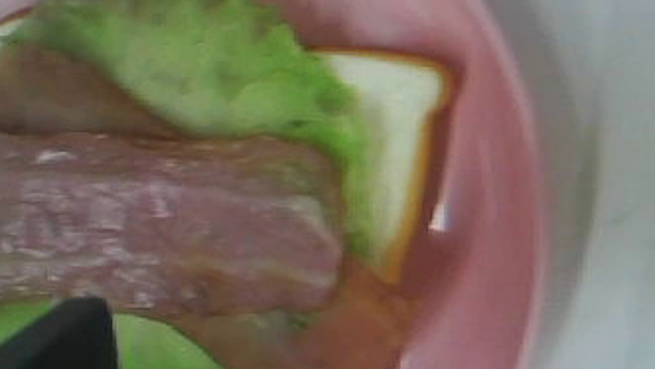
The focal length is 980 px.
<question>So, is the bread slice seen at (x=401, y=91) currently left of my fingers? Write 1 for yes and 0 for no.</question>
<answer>1</answer>
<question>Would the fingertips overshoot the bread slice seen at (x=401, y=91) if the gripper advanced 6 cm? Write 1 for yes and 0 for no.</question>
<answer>0</answer>
